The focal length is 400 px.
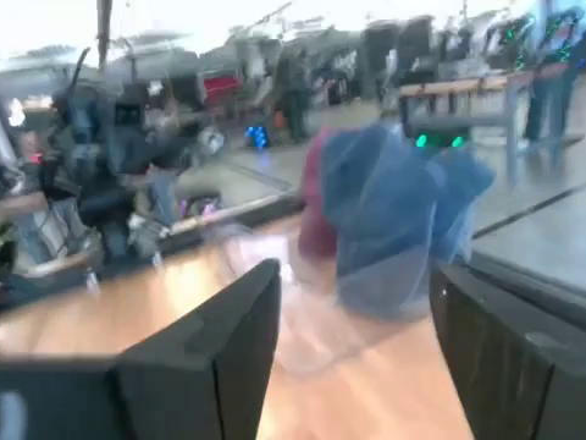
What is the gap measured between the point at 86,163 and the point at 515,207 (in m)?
2.832

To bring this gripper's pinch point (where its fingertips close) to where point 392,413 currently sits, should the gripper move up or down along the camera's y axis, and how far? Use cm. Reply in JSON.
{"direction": "down", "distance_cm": 13.0}

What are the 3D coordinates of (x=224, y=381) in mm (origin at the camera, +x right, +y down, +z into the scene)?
(-11, 25, 62)

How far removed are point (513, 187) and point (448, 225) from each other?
3.118 meters

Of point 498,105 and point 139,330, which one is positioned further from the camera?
point 498,105

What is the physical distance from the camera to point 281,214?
79.8cm

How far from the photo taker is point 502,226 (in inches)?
96.64

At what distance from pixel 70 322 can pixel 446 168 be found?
1.762ft

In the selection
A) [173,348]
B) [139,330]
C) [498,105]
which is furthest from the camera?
[498,105]

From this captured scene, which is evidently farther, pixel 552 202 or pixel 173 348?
pixel 552 202

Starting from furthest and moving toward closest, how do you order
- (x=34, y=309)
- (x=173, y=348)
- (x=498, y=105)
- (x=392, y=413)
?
(x=498, y=105)
(x=34, y=309)
(x=392, y=413)
(x=173, y=348)

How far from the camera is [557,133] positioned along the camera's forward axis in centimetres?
328.2

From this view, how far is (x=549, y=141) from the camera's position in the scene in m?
3.311

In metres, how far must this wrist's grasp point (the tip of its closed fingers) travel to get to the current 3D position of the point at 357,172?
0.318

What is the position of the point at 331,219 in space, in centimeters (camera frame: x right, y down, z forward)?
(4.3, -0.1, 43.2)

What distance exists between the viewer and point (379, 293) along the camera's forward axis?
15.80 inches

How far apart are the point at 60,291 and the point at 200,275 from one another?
0.255 m

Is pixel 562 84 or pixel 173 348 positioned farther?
pixel 562 84

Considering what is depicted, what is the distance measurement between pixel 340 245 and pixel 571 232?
2350 mm

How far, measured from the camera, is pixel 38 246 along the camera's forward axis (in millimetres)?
1764

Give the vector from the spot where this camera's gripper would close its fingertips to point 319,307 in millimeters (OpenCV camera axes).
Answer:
(14, 84, 355)

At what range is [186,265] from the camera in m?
0.674

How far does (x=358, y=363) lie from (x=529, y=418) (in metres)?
0.313

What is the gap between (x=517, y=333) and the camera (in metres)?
0.064

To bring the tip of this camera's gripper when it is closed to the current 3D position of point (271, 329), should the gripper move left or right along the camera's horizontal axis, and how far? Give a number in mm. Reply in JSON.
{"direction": "left", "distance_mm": 23}

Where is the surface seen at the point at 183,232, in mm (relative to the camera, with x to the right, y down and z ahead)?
(-212, 25, 787)

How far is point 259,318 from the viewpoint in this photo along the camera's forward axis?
81 millimetres
